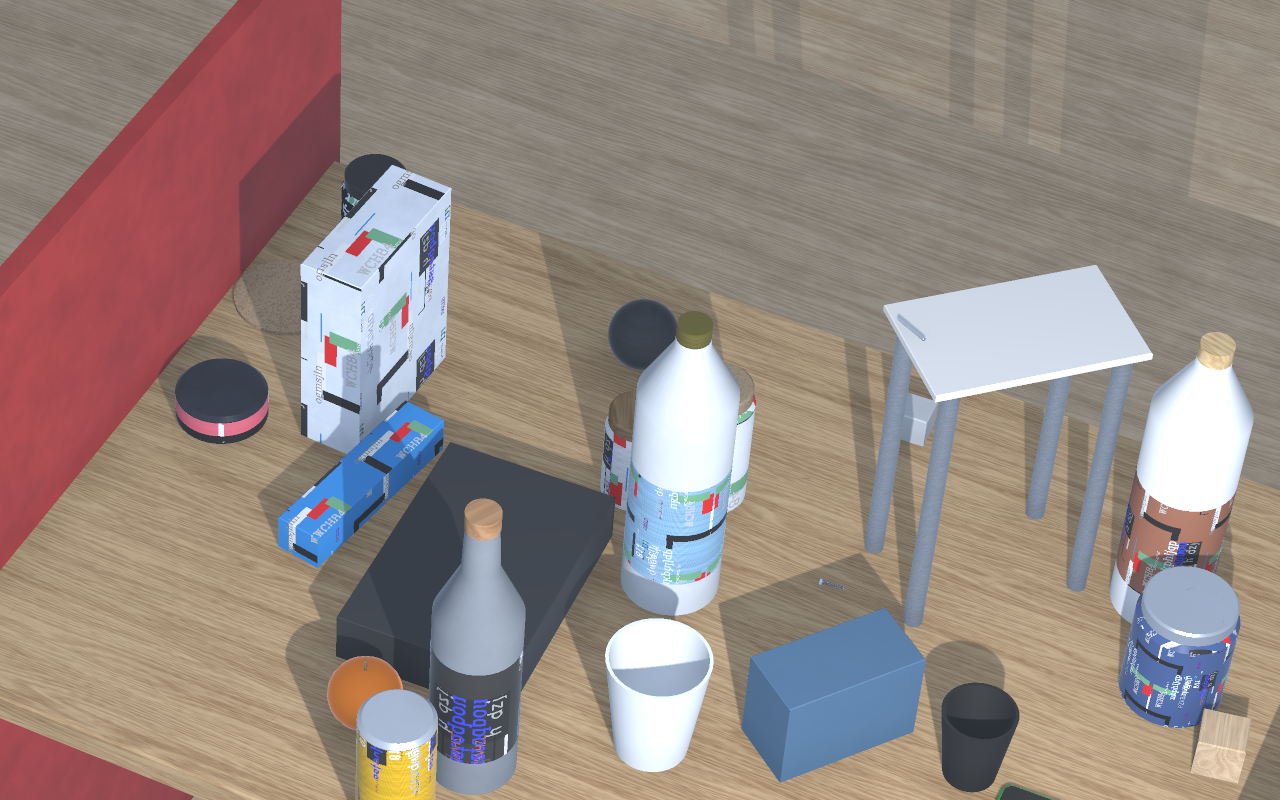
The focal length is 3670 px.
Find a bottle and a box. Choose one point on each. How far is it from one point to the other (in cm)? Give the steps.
Bottle: pixel (680, 473), depth ≈ 311.4 cm
Box: pixel (832, 694), depth ≈ 305.7 cm
Offset in the image plane ≈ 22.2 cm
Depth offset = 311.4 − 305.7 = 5.7 cm
Straight-line distance = √(offset in the image plane² + depth offset²) = √(22.2² + 5.7²) = 22.9 cm
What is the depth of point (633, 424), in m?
3.259
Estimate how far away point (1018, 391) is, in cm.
441.8
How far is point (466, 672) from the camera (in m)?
2.971
